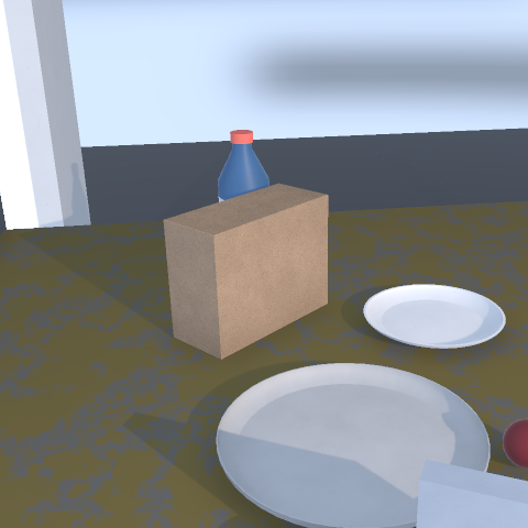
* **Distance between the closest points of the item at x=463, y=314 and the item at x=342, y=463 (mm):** 69 millimeters
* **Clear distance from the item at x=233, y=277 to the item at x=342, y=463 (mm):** 93 millimeters
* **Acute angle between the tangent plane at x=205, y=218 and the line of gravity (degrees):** 90 deg
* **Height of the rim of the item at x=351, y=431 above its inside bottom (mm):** 15 millimeters
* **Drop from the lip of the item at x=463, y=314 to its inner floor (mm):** 12 millimeters
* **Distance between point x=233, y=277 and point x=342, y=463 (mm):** 254 millimeters
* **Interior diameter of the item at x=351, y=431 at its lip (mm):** 242 millimeters
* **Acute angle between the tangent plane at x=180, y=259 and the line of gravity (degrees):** 0 deg
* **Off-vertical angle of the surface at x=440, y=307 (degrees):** 90 deg
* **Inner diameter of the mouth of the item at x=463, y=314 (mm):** 166 millimeters
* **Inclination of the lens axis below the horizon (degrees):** 22 deg
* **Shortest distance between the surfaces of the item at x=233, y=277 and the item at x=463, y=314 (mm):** 56 millimeters
